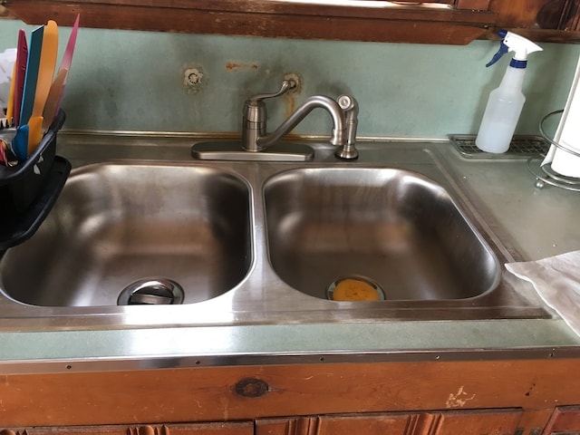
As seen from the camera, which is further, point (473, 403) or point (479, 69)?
point (479, 69)

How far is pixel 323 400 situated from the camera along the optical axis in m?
0.77

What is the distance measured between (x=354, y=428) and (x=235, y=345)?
0.26m

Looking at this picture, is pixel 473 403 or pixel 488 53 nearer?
pixel 473 403

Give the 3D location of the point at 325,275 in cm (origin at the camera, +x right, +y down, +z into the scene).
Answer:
(8, 12, 112)

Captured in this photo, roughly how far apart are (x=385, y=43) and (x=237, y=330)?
0.74 meters

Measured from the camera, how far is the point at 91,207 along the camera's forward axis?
3.66 ft

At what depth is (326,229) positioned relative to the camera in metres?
1.20

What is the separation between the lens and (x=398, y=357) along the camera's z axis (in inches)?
28.6

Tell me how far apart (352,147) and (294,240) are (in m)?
0.25

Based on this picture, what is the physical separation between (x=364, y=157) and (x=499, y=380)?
598mm

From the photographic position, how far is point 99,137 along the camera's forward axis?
1192 mm

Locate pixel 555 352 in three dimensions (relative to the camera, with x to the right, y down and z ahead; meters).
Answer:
(0.38, 0.19, 0.74)

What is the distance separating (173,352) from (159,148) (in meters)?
0.61

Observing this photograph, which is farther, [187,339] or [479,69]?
[479,69]

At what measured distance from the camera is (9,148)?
820 mm

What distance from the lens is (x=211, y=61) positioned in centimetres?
114

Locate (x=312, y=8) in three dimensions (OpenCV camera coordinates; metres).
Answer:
(0.05, -0.43, 1.07)

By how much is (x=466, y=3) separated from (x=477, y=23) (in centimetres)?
5

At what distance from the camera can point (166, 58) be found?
3.70 ft

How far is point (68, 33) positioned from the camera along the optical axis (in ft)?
3.54
